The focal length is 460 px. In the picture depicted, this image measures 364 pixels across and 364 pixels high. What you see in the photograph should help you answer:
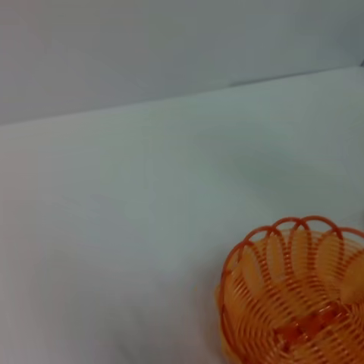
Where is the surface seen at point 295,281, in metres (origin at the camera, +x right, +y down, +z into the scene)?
(0.088, 0.077, 0.357)

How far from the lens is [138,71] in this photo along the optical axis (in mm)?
473

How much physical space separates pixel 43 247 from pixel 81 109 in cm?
17.8

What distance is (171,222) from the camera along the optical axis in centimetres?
37.9

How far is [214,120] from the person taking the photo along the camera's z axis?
20.87 inches

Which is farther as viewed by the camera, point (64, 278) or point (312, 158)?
point (312, 158)

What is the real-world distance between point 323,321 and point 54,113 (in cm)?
29.6

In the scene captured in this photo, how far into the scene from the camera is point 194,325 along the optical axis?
310 millimetres

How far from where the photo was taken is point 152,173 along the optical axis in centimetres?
42.0

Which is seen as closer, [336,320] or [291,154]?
[336,320]

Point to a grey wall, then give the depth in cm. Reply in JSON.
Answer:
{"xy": [145, 45], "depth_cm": 45.5}

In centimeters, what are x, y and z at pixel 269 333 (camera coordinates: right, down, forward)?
(5.9, 10.3, 31.6)

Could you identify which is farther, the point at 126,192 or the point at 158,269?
the point at 126,192

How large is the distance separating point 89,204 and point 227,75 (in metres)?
0.298

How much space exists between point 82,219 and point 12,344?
4.32 inches

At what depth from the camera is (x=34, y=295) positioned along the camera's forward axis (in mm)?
292

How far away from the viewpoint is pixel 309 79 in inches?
28.37

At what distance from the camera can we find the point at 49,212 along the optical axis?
348 millimetres
